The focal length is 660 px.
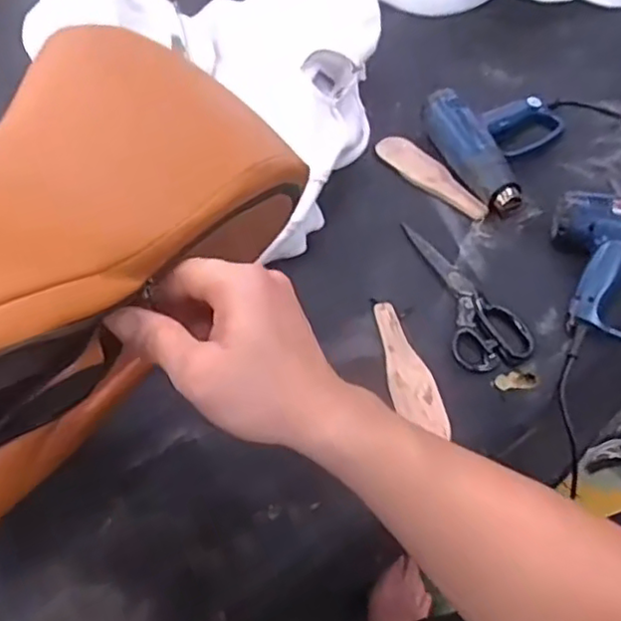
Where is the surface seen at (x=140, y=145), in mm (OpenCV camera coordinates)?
(-104, -100, 406)

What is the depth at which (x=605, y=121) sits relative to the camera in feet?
3.616

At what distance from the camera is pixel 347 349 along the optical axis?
85.9 centimetres

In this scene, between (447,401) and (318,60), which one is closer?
(447,401)

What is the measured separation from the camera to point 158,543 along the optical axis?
72.8 centimetres

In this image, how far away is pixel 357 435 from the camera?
13.19 inches

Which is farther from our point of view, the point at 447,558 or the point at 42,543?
the point at 42,543

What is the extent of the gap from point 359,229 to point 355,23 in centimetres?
43.5

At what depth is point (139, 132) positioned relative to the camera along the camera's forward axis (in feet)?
1.353

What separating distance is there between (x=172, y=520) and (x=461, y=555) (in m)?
0.478

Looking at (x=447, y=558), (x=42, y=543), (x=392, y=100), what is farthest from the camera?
(x=392, y=100)

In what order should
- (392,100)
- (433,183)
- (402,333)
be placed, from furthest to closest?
(392,100)
(433,183)
(402,333)

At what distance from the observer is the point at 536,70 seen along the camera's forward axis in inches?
48.87

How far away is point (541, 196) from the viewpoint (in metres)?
1.048

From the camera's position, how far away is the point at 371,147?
43.84 inches

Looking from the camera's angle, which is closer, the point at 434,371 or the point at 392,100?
the point at 434,371

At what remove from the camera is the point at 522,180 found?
1.092 m

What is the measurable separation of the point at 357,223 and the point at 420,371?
0.288 meters

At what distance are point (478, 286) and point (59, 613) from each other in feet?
2.086

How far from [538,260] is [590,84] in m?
0.523

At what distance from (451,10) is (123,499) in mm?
1087

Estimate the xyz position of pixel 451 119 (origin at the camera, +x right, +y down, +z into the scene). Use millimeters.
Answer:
(223, -300, 1052)

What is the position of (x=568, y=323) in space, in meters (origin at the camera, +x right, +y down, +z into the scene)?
(0.319, 0.018, 0.809)
